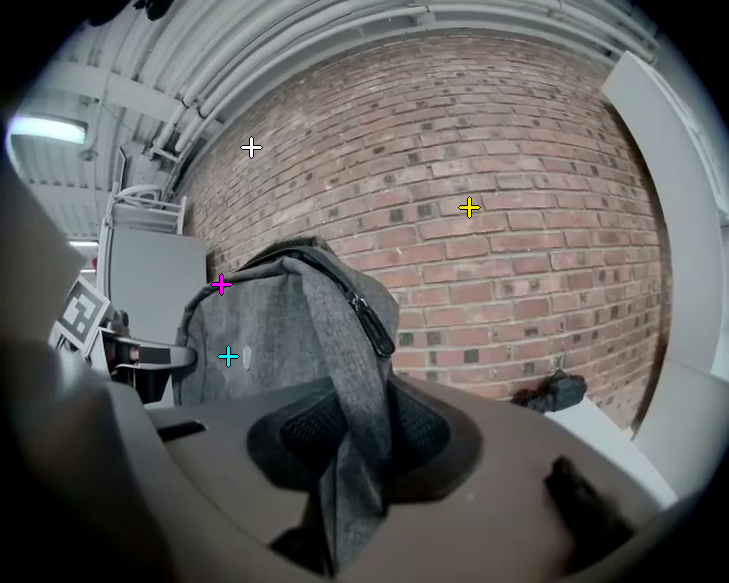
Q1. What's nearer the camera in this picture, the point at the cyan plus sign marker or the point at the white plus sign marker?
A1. point at the cyan plus sign marker

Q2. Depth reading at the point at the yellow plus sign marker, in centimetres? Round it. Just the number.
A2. 40

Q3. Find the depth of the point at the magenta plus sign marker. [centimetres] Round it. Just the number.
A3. 16

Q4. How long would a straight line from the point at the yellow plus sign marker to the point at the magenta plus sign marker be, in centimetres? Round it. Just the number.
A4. 55

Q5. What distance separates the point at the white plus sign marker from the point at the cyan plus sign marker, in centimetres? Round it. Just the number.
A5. 115

